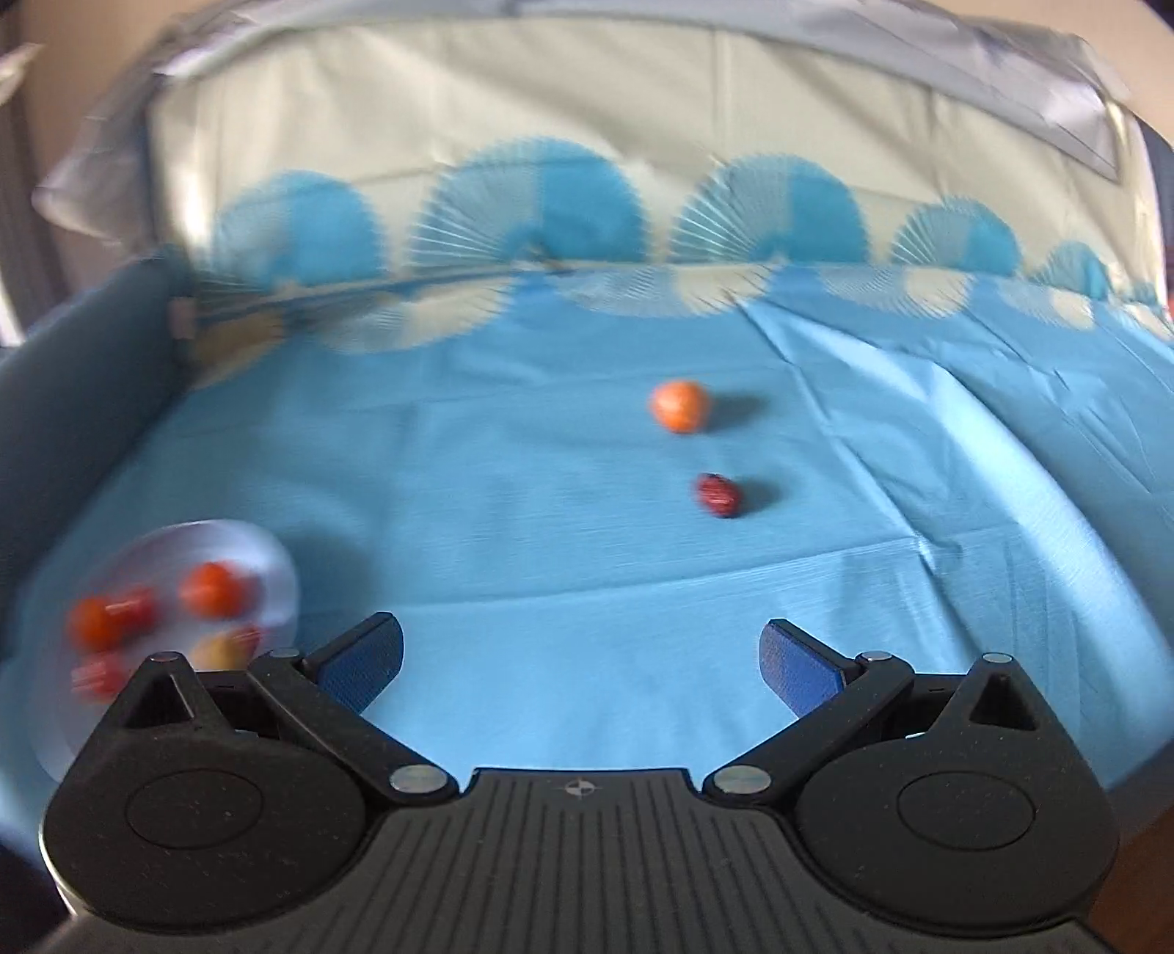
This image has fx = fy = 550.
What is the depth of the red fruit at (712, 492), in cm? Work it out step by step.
Real span: about 2.9 cm
Edge pixels: (696, 484), (740, 506)
Span in the image = sqrt((740 - 696)^2 + (506 - 484)^2) = 49 px
Depth = focal length * real span / span in the image = 550 * 2.9 / 49 = 32.6 cm
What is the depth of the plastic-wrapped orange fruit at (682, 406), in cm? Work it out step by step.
Real span: about 4.1 cm
Edge pixels: (650, 406), (709, 406)
Span in the image = 709 - 650 = 59 px
Depth = focal length * real span / span in the image = 550 * 4.1 / 59 = 38.2 cm
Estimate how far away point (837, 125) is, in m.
0.503
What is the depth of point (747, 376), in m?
0.428
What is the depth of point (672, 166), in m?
0.532
